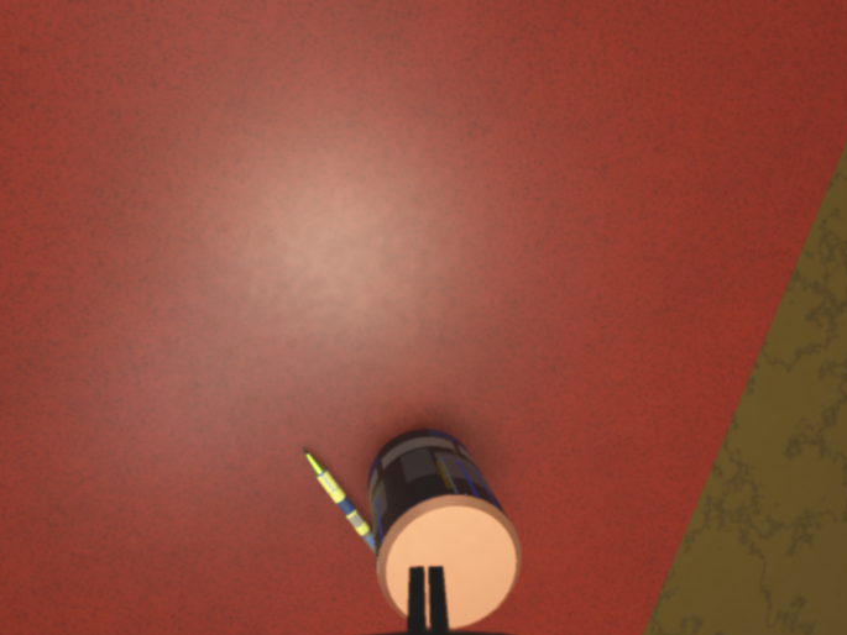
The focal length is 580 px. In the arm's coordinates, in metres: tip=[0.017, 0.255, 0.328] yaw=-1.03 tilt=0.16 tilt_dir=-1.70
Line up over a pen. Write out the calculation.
Pen: at (341, 500)
Where the gripper would land: (372, 365)
Error right in the picture ≈ -0.024 m
Error up in the picture ≈ -0.089 m
Picture right, in the arm's axes = (cos(yaw), sin(yaw)) = (cos(-1.03), sin(-1.03)) = (0.515, -0.857)
Picture up, in the arm's axes = (-sin(yaw), cos(yaw)) = (0.857, 0.515)
Move = error right * picture right + error up * picture up = -0.024 * (0.515, -0.857) + (-0.089) * (0.857, 0.515) = (-0.089, -0.025) m
New position = tip + move = (0.017, 0.255) + (-0.089, -0.025) = (-0.072, 0.230) m
Length of the move = sqrt((-0.089)^2 + (-0.025)^2) = 0.092 m
Lined up before moving (within 0.02 m)? 0.092 >= 0.02, so no
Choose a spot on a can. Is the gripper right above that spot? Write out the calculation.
Can: at (440, 525)
Where the gripper would land: (372, 365)
Error right in the picture ≈ 0.025 m
Error up in the picture ≈ -0.058 m
Picture right, in the arm's axes = (cos(yaw), sin(yaw)) = (cos(-1.03), sin(-1.03)) = (0.515, -0.857)
Picture up, in the arm's axes = (-sin(yaw), cos(yaw)) = (0.857, 0.515)
Move = error right * picture right + error up * picture up = 0.025 * (0.515, -0.857) + (-0.058) * (0.857, 0.515) = (-0.037, -0.051) m
New position = tip + move = (0.017, 0.255) + (-0.037, -0.051) = (-0.020, 0.204) m
Length of the move = sqrt((-0.037)^2 + (-0.051)^2) = 0.063 m
Lined up (within 0.02 m)? 0.063 >= 0.02, so no
